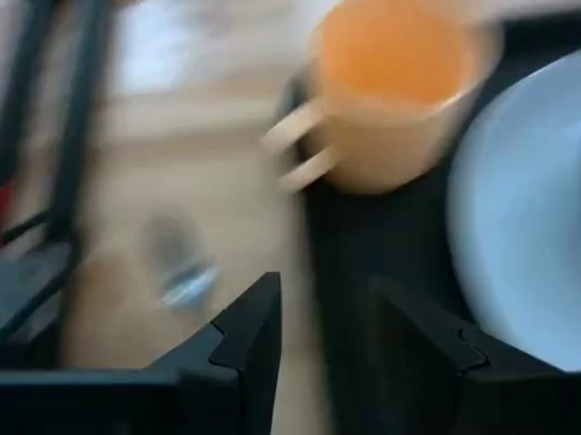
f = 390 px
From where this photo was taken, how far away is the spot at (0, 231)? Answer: 26 cm
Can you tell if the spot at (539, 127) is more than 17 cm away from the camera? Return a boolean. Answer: true
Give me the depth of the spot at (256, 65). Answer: 31 cm
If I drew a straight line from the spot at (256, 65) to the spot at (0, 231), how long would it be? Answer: 22 cm
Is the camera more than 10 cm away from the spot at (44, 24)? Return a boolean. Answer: true
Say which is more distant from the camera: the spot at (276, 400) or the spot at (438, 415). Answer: the spot at (276, 400)
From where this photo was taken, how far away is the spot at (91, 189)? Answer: 29 cm
